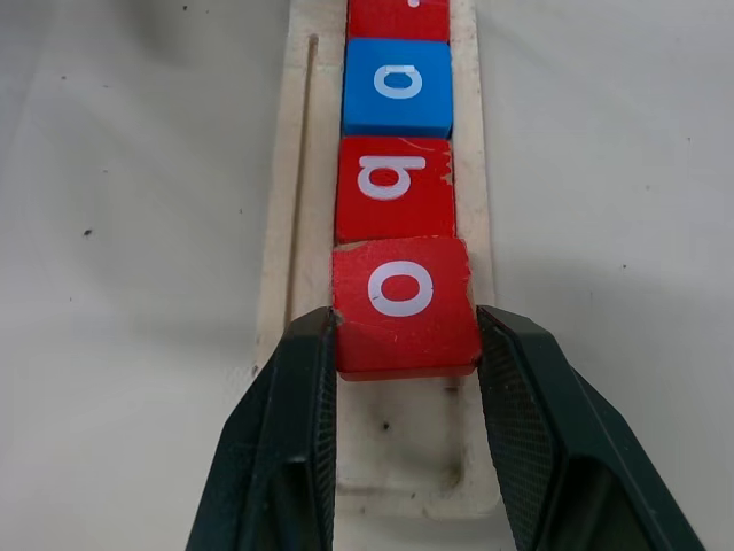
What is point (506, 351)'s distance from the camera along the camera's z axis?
0.078 meters

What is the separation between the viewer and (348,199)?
0.115 m

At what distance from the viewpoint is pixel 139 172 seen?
13.1 cm

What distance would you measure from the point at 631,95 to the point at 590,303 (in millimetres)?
73

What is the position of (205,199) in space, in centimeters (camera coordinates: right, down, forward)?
(-4.4, -2.1, 12.7)

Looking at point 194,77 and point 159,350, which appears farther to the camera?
point 194,77

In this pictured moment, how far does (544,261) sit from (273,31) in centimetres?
11.2

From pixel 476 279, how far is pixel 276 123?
0.073 metres

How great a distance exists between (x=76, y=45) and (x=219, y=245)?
0.090 m

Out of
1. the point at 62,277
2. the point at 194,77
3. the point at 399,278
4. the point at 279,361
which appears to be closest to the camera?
the point at 279,361

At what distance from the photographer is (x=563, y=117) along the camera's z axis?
138mm

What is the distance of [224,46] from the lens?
145 mm

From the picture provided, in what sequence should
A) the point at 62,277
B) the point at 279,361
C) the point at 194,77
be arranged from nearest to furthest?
the point at 279,361, the point at 62,277, the point at 194,77

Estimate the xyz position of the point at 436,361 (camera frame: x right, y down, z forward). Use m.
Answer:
(0.014, 0.017, 0.088)

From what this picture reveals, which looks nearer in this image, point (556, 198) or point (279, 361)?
point (279, 361)

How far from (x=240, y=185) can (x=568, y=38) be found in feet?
0.387

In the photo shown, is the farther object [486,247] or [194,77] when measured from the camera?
[194,77]

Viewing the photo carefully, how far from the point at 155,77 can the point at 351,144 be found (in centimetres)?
7.1

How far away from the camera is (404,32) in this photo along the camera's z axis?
0.439ft

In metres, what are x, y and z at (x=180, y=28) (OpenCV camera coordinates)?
(-0.060, -0.082, 0.148)

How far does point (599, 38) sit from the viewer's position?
150 mm

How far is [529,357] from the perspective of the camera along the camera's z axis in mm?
73

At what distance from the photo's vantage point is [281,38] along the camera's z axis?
0.146 meters
